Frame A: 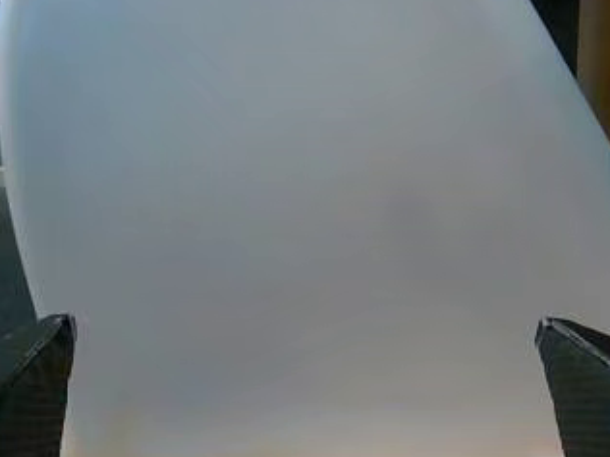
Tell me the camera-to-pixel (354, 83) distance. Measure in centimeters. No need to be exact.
40

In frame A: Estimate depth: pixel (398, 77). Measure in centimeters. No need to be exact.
40

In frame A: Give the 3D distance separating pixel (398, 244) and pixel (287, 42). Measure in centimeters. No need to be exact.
13

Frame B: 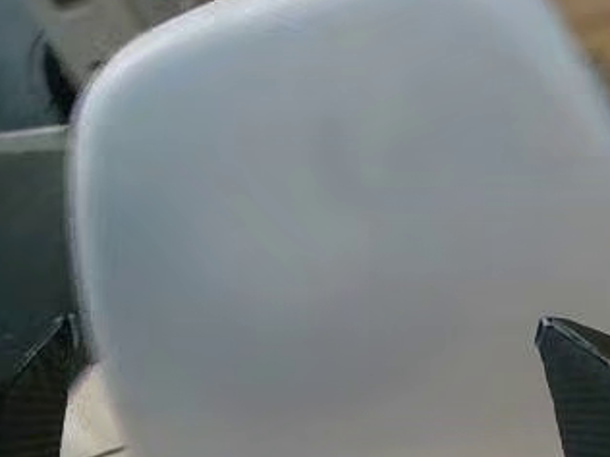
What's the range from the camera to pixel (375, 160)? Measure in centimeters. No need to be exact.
38

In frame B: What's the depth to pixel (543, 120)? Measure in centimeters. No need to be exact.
35

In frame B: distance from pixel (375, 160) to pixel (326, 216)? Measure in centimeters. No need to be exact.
4

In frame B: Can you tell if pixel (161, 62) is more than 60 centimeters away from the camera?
No.

